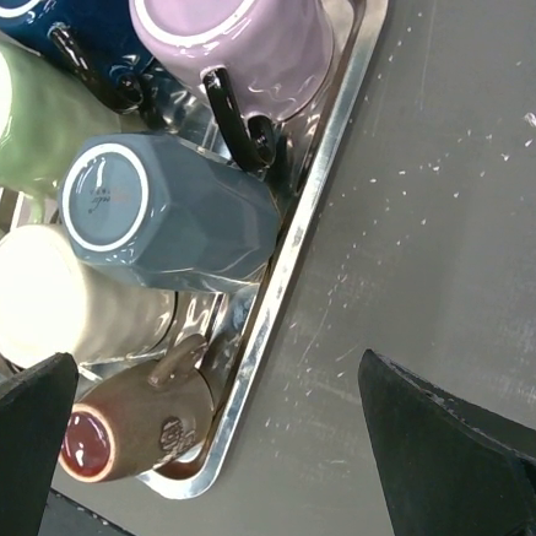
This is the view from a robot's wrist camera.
Relative to the green mug at (12, 117), is a leftward gripper move in the camera view a move away from or toward it?
toward

Rotate the picture 270 degrees clockwise. Does the brown mug at (149, 413) end up below or above the green mug at (12, 117)?
above

Treating the picture as a map oriented with south at the top, which is further south: the brown mug at (149, 413) or the green mug at (12, 117)?
the green mug

